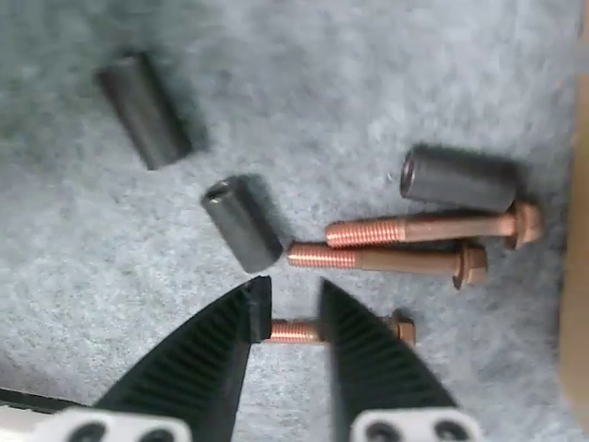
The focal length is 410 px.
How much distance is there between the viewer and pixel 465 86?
0.439ft

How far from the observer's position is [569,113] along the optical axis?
13.6 centimetres

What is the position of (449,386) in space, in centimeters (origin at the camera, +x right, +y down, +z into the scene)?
(7.3, 8.2, 20.7)

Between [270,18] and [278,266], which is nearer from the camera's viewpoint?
[270,18]

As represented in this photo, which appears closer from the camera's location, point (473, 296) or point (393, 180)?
point (393, 180)

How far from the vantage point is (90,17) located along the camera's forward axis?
13.1 cm

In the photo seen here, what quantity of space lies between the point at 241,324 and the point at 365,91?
0.274 ft

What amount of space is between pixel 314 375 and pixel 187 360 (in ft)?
0.427

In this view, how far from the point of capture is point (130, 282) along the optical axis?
187 millimetres

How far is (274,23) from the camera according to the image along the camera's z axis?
0.128 m

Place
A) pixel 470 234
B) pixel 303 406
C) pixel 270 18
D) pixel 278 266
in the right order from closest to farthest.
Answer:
pixel 270 18
pixel 470 234
pixel 278 266
pixel 303 406

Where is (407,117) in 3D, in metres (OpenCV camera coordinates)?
(0.035, -0.035, 0.140)

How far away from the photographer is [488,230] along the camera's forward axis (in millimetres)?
147

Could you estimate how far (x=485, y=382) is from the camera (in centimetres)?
20.3

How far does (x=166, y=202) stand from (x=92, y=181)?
0.094ft

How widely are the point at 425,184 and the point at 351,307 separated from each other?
5.0cm

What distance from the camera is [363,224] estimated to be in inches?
6.20

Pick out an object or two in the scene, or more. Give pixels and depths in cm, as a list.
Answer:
- grey carpet (368,83): 13.5 cm
- box-side sleeve (458,178): 13.4 cm
- short bolt (294,330): 18.7 cm
